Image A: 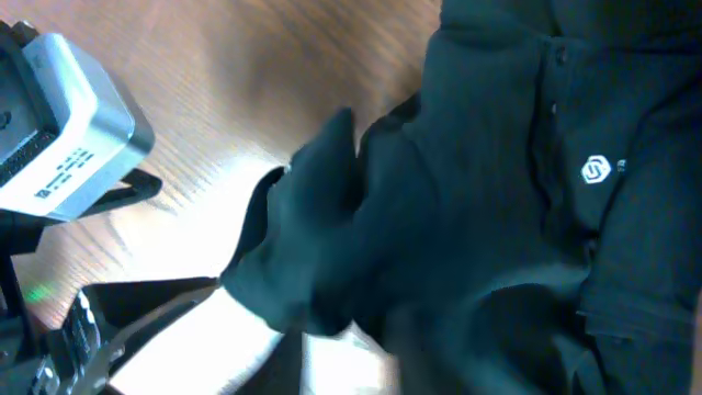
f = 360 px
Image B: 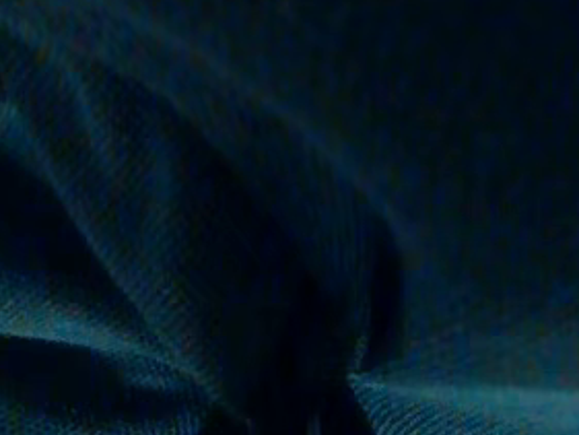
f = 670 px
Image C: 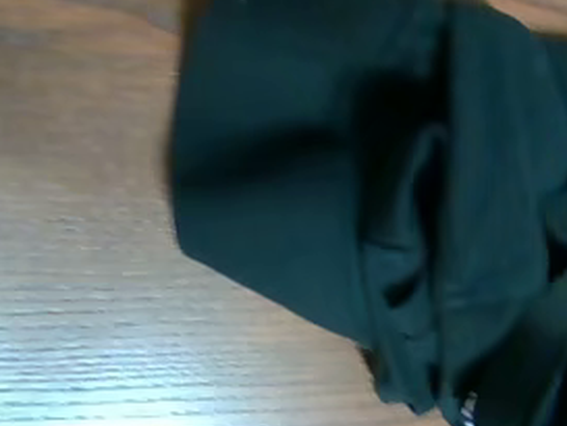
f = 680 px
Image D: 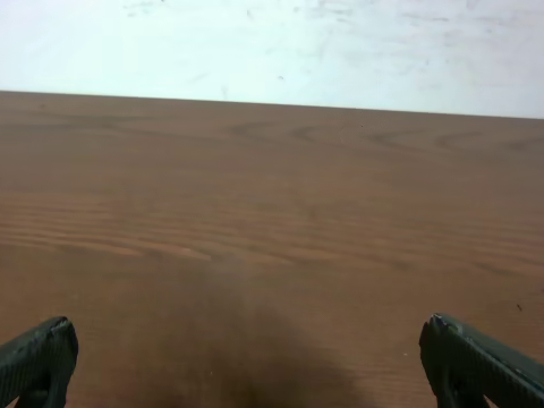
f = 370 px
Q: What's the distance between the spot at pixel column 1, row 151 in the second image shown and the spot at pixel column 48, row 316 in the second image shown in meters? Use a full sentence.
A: The spot at pixel column 1, row 151 in the second image shown and the spot at pixel column 48, row 316 in the second image shown sit about 0.031 meters from each other.
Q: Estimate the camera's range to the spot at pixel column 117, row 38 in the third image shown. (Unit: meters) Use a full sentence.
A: The camera's distance to the spot at pixel column 117, row 38 in the third image shown comes out to 0.236 meters.
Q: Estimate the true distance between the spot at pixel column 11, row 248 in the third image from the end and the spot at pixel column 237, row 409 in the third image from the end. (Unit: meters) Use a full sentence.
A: The spot at pixel column 237, row 409 in the third image from the end lies at a distance from the spot at pixel column 11, row 248 in the third image from the end of about 0.056 meters.
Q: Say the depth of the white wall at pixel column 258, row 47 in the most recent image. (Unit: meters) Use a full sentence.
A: The white wall at pixel column 258, row 47 in the most recent image lies at roughly 0.552 meters from the camera.
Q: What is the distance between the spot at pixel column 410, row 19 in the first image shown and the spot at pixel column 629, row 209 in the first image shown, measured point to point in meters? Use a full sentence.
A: Measured point to point, the spot at pixel column 410, row 19 in the first image shown and the spot at pixel column 629, row 209 in the first image shown are 0.219 meters apart.
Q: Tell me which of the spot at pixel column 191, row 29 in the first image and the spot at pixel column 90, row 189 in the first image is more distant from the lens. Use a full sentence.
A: Between the spot at pixel column 191, row 29 in the first image and the spot at pixel column 90, row 189 in the first image, the object deeper in the scene is the spot at pixel column 191, row 29 in the first image.
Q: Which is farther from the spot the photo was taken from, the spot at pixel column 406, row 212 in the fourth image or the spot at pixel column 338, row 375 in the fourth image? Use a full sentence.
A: Of the spot at pixel column 406, row 212 in the fourth image and the spot at pixel column 338, row 375 in the fourth image, the more distant from the viewpoint is the spot at pixel column 406, row 212 in the fourth image.
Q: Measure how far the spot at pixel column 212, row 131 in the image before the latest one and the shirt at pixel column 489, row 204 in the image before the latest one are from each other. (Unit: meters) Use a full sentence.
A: Taking depth into account, the spot at pixel column 212, row 131 in the image before the latest one and the shirt at pixel column 489, row 204 in the image before the latest one are 0.097 meters apart.
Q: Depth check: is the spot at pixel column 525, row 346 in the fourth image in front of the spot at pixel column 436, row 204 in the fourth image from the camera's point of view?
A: Yes.
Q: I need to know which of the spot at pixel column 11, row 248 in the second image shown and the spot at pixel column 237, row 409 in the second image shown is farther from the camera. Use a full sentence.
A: Ranking the spot at pixel column 11, row 248 in the second image shown and the spot at pixel column 237, row 409 in the second image shown by depth, the farther comes out as the spot at pixel column 11, row 248 in the second image shown.
